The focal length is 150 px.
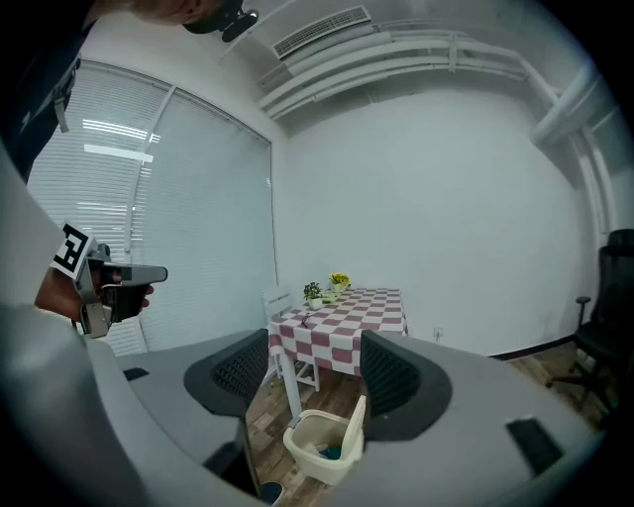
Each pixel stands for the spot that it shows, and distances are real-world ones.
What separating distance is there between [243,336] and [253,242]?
1173mm

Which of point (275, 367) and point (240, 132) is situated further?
point (275, 367)

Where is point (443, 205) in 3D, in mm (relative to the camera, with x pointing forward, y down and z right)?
(902, -381, 974)

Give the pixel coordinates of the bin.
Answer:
(320, 447)

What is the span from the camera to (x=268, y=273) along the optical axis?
49.90 inches

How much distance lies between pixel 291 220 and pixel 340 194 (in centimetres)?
56.2

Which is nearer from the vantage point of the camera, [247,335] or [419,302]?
[247,335]

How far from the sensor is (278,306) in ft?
4.07

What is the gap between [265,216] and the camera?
1273 millimetres

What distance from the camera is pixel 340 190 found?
1.28m

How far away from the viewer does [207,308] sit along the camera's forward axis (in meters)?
0.79

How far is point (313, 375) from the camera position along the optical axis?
3.684ft

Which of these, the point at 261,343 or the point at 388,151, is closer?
the point at 261,343

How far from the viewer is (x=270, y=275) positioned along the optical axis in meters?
1.28

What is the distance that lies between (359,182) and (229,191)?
3.453 feet

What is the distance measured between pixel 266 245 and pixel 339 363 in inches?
41.48

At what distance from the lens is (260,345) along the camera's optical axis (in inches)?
3.12

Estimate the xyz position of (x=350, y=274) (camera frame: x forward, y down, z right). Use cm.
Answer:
(125.6, 16.5, 30.1)
